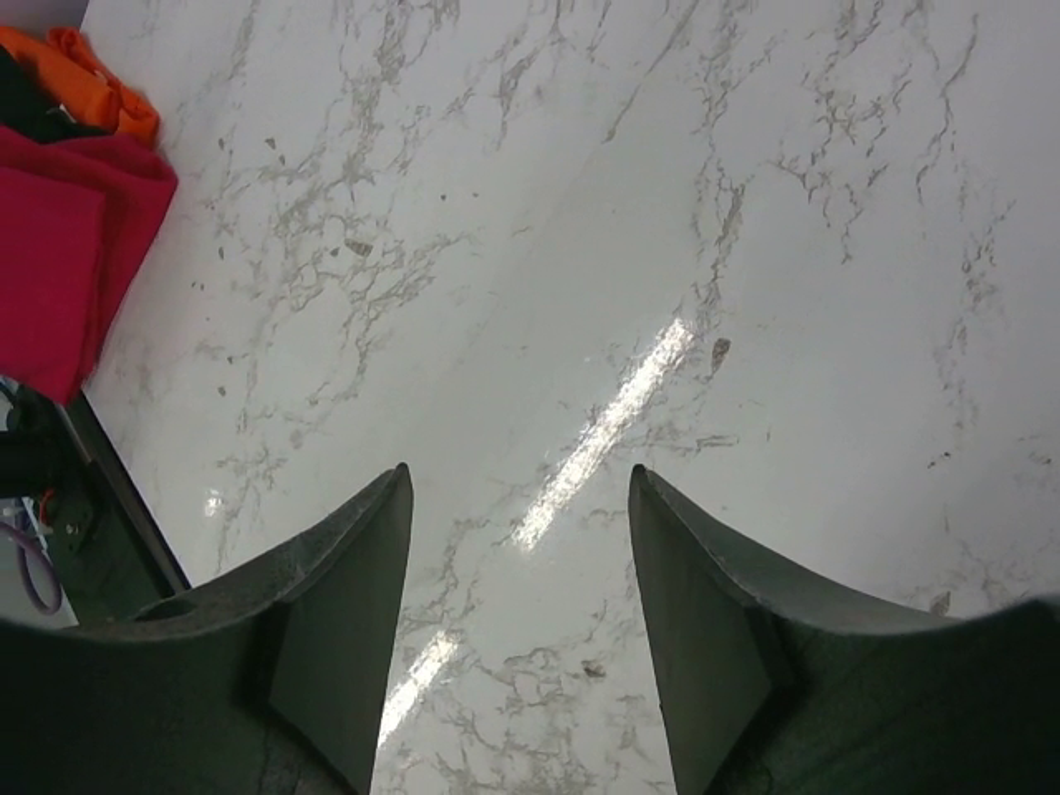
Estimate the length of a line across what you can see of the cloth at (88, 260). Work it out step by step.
Physical size ~ 20.3 cm
Endpoints: (88, 138), (88, 373)
Apparent size = 373 - 138 = 235 px
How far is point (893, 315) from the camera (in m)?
0.250
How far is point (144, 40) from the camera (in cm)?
55.9
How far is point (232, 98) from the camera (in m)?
0.486
